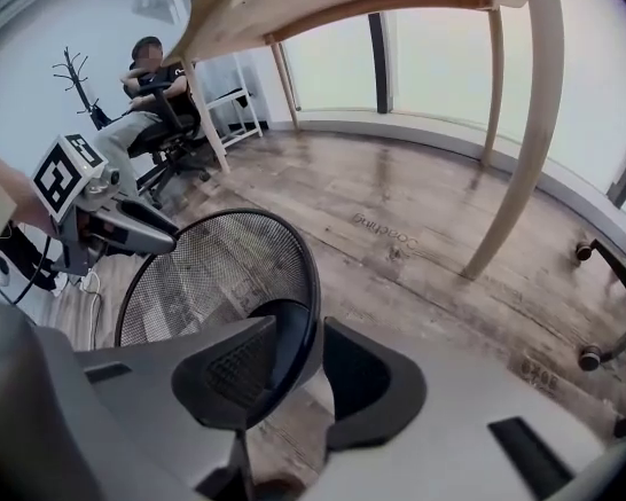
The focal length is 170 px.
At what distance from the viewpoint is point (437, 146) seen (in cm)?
71.3

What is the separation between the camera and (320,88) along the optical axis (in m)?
1.120

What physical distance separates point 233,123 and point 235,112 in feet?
0.604

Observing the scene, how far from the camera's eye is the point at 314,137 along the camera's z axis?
1.040 metres

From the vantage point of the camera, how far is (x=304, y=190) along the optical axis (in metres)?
0.663

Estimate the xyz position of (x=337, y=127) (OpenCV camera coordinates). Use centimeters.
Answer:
(17.8, -83.1, 101.4)

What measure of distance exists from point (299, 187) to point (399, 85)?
105.7cm

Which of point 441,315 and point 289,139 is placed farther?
point 289,139

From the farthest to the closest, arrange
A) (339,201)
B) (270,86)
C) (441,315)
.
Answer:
(270,86) > (339,201) > (441,315)

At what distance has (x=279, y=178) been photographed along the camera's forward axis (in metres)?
0.766

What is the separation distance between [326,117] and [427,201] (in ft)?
3.346

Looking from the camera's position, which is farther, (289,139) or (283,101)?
(283,101)

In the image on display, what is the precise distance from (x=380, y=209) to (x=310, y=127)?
103.4 cm

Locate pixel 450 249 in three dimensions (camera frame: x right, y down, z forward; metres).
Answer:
(0.370, 0.003, 0.405)

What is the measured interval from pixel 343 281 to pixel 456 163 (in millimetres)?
792

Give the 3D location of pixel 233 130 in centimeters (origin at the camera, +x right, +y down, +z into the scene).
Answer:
(-98.6, -149.5, 173.8)

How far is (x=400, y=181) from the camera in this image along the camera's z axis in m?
0.600

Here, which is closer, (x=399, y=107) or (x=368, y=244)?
(x=368, y=244)

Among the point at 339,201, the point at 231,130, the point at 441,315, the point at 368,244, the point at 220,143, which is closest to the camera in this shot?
the point at 441,315

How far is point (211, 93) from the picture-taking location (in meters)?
1.271

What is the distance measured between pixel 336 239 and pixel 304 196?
0.812ft

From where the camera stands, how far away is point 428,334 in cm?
31.0

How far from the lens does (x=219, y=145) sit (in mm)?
842
